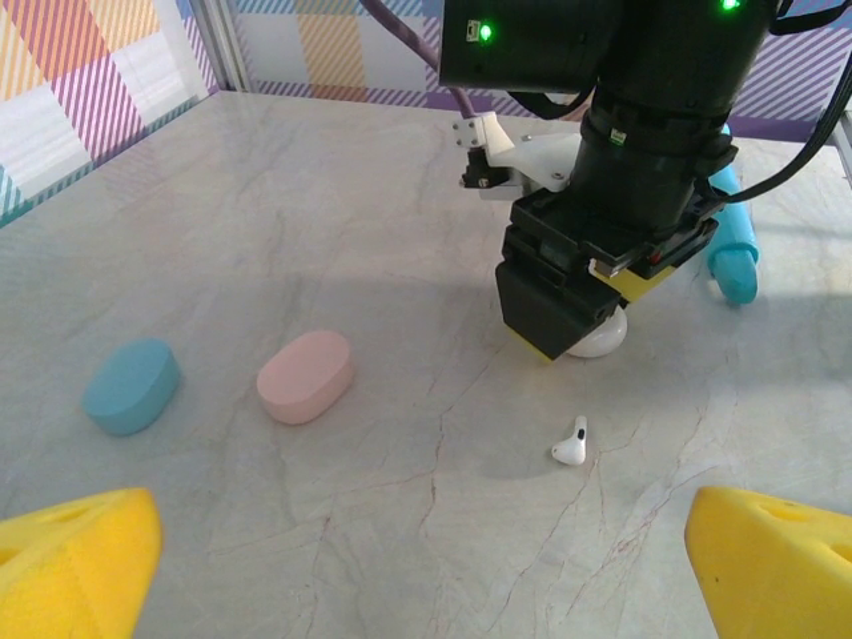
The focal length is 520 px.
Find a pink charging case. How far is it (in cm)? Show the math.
Location: (306, 378)
Edges: (270, 413), (344, 339)
Span in pixels = √((344 − 270)² + (413 − 339)²) = 105 px
True span ≈ 6.0 cm
Depth = focal length × true span / span in pixels = 520 × 6.0 / 105 = 29.7 cm
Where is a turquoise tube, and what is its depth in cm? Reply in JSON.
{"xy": [732, 252], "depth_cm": 34.4}
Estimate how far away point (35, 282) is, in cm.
41.5
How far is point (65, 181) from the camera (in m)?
0.563
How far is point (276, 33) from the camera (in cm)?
69.9
